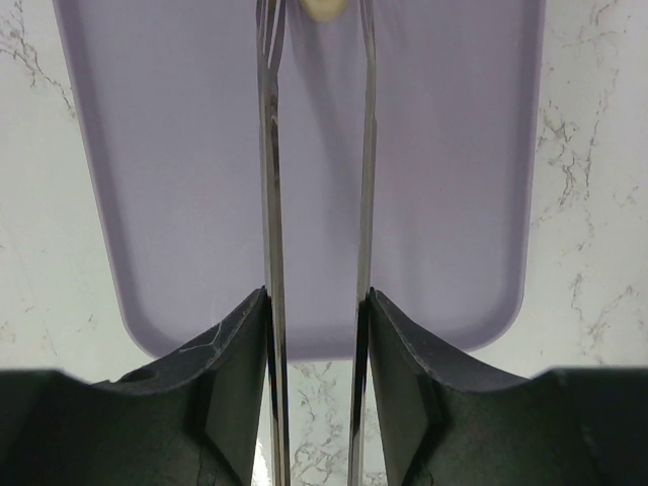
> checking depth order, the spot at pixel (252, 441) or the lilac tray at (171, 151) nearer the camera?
The spot at pixel (252, 441).
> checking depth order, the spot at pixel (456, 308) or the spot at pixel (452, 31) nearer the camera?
The spot at pixel (452, 31).
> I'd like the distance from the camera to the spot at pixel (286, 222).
21.5 centimeters.
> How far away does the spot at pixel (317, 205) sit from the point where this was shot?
21.2 centimeters.
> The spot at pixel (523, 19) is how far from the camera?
18.7 centimeters.
